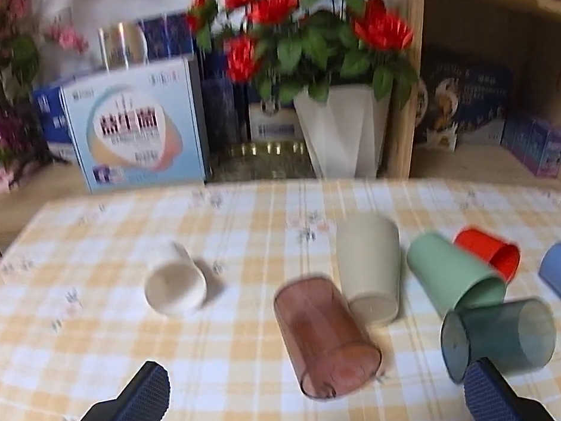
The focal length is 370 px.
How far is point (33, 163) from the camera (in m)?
0.779
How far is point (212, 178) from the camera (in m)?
0.678
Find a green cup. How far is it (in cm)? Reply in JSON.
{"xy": [458, 281], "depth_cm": 32.4}
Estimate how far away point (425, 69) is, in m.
0.666
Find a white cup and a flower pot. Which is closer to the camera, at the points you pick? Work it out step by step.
White cup: at (176, 287), depth ≈ 36.7 cm
Flower pot: at (345, 128), depth ≈ 55.5 cm
Comparison: 36.7 < 55.5
Closer to the camera: white cup
